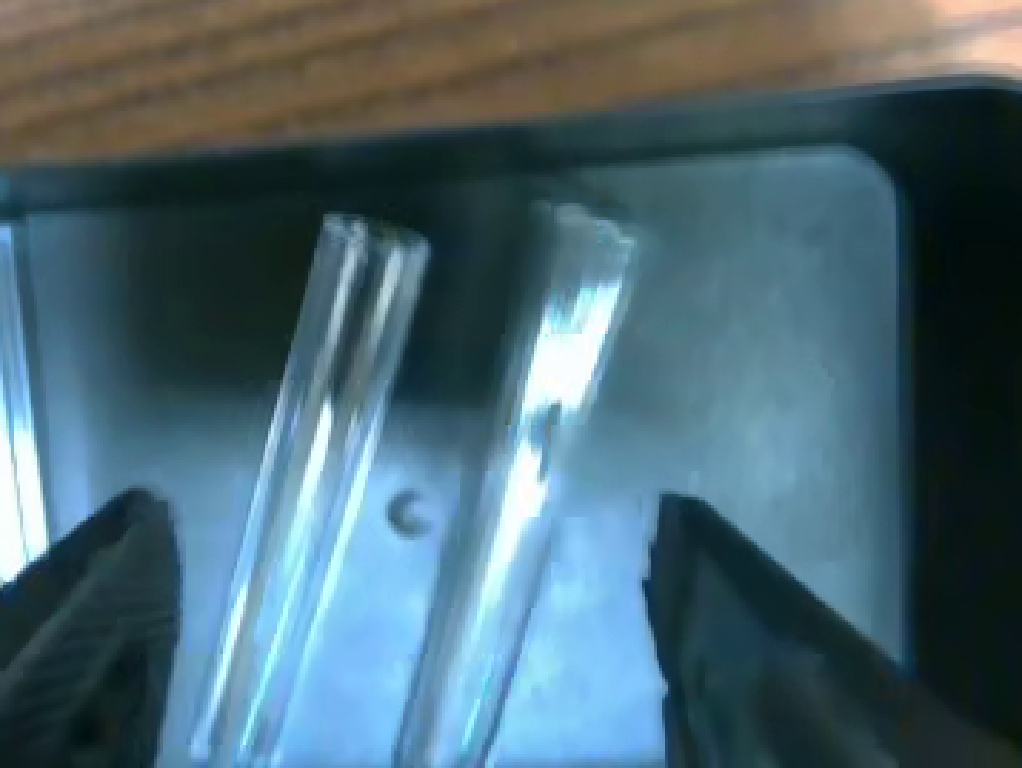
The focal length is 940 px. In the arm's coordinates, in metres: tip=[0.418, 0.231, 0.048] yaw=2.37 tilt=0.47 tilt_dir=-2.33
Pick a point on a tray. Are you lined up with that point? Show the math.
Tray: pixel (1012, 452)
Going straight down, the gripper lands at: (447, 389)
Gap right in the image: about 0.079 m
Gap up in the image: about -0.003 m
Image right, in the arm's axes = (cos(yaw), sin(yaw)) = (cos(2.37), sin(2.37)) = (-0.717, 0.697)
Image up, in the arm's axes = (-sin(yaw), cos(yaw)) = (-0.697, -0.717)
Move = gap right * image right + gap up * image up = 0.079 * (-0.717, 0.697) + (-0.003) * (-0.697, -0.717) = (-0.055, 0.057) m
Goal = tip + move = (0.418, 0.231) + (-0.055, 0.057) = (0.363, 0.288) m
Distance to move = sqrt((-0.055)^2 + 0.057^2) = 0.079 m
Lined up (within 0.02 m)? 0.079 >= 0.02, so no
